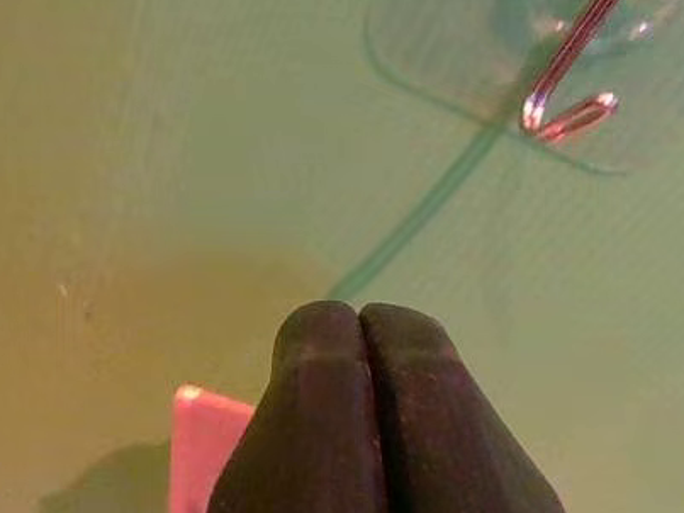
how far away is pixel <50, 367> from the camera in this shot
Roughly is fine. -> 14 cm from the camera.
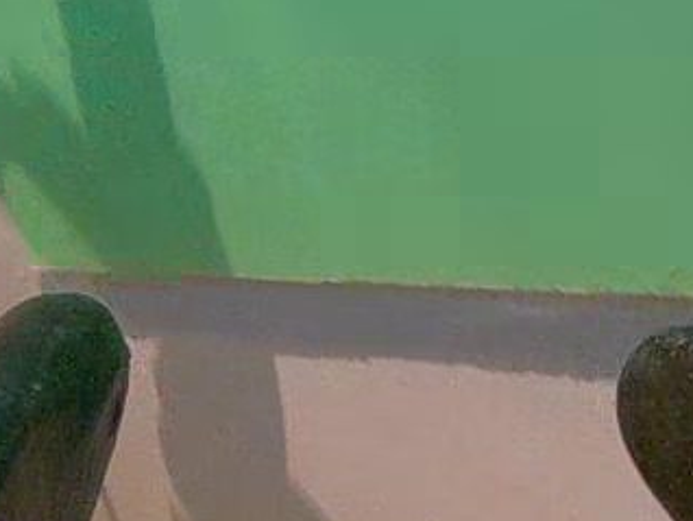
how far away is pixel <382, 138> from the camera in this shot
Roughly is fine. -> 33 cm from the camera.
